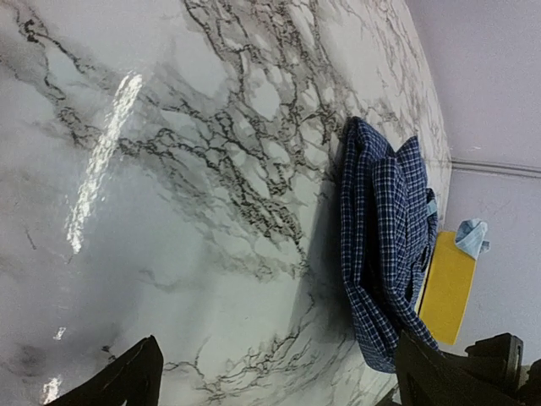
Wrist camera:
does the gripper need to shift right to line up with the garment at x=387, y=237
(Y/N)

Y.

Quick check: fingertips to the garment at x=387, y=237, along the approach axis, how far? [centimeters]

It's 9.8 cm.

